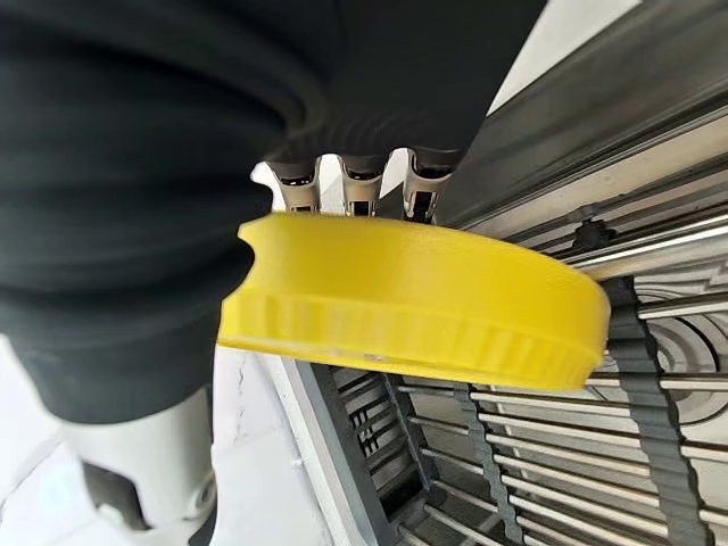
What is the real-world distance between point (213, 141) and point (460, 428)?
36.1 cm

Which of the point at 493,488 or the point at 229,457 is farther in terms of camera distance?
the point at 229,457

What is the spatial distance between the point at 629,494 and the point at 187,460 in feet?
0.86

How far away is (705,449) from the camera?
166 mm

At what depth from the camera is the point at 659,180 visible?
12.8cm

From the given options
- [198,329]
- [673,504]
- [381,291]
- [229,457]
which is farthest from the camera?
[229,457]

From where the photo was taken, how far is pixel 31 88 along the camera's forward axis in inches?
1.47

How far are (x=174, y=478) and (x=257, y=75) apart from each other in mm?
73

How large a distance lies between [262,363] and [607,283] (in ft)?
1.24

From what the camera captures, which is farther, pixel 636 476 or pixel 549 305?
pixel 636 476

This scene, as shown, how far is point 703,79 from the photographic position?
4.05 inches

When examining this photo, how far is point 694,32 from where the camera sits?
3.84 inches

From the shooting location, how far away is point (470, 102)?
7.9cm

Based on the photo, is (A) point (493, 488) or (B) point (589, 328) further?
(A) point (493, 488)

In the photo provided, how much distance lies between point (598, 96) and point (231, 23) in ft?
0.44

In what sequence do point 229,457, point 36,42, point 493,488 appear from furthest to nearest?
1. point 229,457
2. point 493,488
3. point 36,42

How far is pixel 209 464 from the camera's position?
8.1 cm

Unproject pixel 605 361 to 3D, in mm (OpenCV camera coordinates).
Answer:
(152, 42, 211)

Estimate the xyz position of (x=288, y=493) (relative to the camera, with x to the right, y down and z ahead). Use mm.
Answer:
(-75, 261, 464)

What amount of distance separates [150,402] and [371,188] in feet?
0.35

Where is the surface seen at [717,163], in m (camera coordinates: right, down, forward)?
(0.119, -0.041, 0.113)

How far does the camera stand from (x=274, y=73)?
5.3cm

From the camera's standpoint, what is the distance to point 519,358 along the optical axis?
4.83 inches
